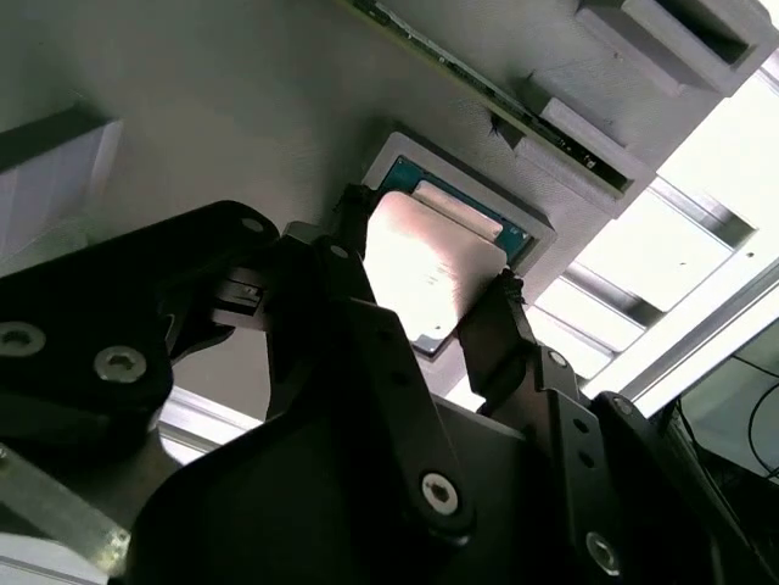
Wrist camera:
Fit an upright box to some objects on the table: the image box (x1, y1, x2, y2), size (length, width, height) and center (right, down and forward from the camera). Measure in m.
- gray plastic block: [520, 79, 655, 217], [0.035, 0.014, 0.024], [0.049, -0.039, 0.127] m

